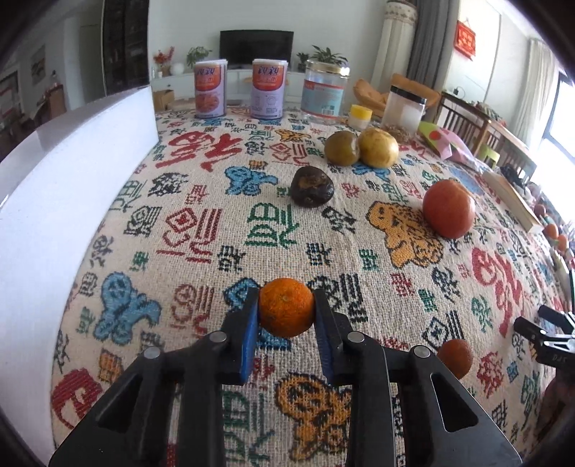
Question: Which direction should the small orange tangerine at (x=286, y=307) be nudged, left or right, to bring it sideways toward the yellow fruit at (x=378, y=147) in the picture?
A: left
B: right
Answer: B: right

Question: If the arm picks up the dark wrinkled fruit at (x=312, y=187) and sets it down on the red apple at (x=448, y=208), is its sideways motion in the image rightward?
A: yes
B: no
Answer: A: yes

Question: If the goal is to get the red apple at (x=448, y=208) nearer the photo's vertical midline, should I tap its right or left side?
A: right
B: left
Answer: A: right

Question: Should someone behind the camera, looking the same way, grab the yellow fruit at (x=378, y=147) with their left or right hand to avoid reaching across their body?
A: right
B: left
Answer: A: right

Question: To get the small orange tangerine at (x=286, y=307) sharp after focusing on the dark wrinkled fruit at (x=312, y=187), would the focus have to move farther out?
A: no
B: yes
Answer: A: no

